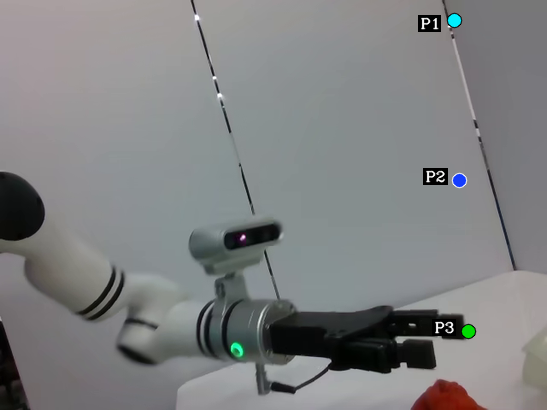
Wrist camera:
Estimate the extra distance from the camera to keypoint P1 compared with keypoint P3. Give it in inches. 7.0
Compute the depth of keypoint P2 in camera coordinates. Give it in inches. 34.5
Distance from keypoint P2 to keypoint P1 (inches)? 10.4
